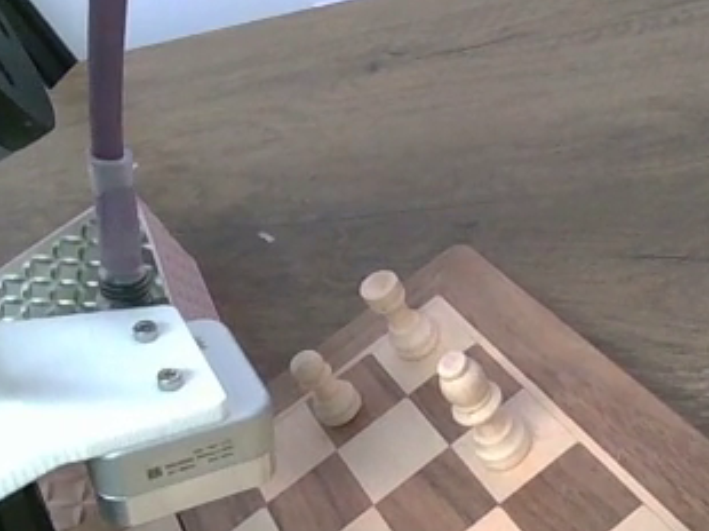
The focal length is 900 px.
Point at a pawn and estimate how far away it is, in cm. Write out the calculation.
Location: (332, 394)
Endpoints: (294, 360), (350, 417)
Apparent size = √((350 - 294)² + (417 - 360)²) = 80 px
True size ≈ 2.8 cm
Depth = focal length · true size / apparent size = 900 · 2.8 / 80 = 31.5 cm
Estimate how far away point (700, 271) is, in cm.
32.0
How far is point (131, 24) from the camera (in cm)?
76.4
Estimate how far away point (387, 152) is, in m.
0.464
